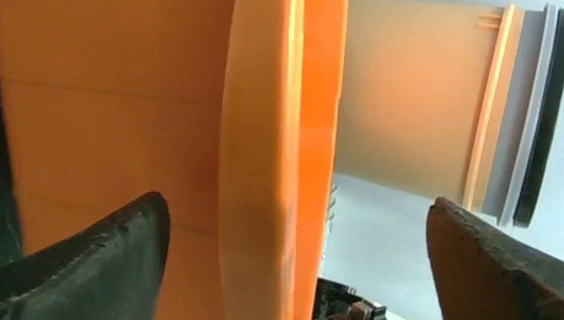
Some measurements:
Relative to the camera, the point at x=509, y=188 sits at a depth of 50 cm.
Depth-wise, the point at x=452, y=257 exceeds the point at x=43, y=309 by 4 cm.
The camera is separated from the point at x=467, y=283 by 11 cm.
Taking depth into account, the point at x=452, y=257 and the point at x=43, y=309 are 8 cm apart.
Relative to the camera, the point at x=363, y=313 sits at a depth of 26 cm.
